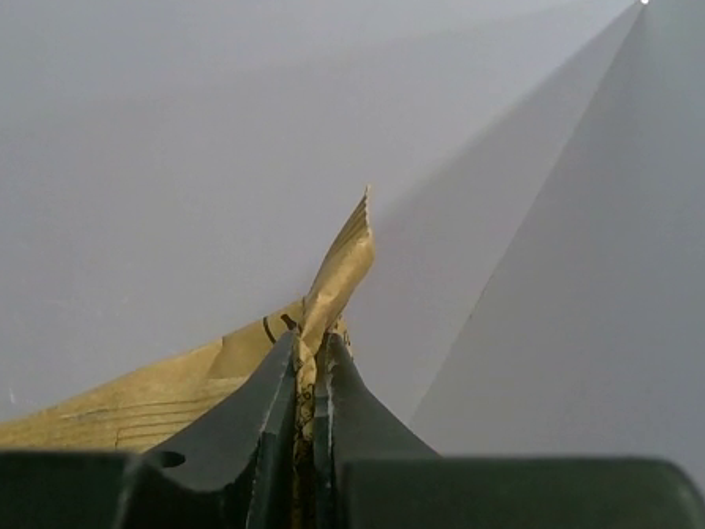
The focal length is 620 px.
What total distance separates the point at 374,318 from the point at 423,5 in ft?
1.238

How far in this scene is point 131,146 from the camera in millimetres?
657

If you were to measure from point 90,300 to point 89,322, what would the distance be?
2.8 centimetres

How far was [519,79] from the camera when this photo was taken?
751mm

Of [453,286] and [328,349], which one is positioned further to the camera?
[453,286]

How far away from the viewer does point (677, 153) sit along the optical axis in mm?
652

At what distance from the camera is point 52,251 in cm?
67.0

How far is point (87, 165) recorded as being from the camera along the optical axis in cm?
65.2

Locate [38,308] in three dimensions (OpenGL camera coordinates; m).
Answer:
(-0.355, -0.050, -0.687)

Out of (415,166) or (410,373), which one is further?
(410,373)

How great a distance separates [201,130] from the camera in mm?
672

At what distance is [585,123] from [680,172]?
0.590 ft

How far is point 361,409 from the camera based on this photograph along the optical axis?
0.095 m

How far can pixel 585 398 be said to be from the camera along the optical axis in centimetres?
63.0

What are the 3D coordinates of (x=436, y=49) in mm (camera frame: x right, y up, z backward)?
(95, 244, -712)

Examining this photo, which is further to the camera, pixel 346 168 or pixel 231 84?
pixel 346 168

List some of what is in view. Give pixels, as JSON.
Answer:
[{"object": "large brown-gold pouch", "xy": [133, 405]}]

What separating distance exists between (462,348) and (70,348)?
49.6 centimetres
